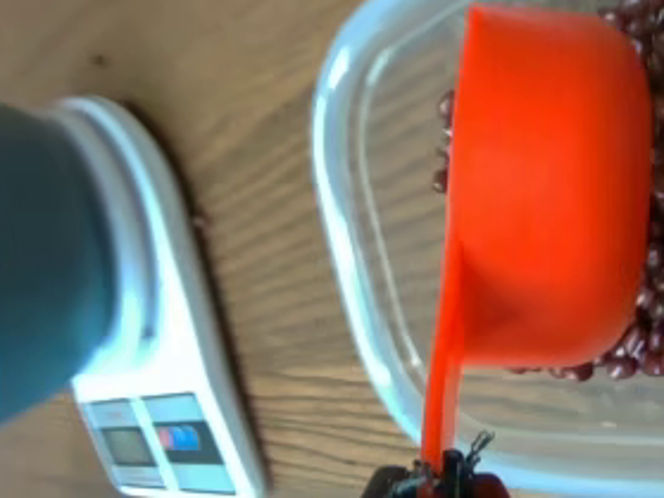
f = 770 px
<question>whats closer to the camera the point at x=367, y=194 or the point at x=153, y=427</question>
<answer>point at x=367, y=194</answer>
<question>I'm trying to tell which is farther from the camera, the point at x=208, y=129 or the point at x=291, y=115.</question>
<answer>point at x=208, y=129</answer>
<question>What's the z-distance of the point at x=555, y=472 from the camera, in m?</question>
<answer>0.158</answer>
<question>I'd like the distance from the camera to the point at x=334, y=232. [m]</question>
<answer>0.197</answer>
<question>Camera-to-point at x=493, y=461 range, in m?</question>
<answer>0.172</answer>
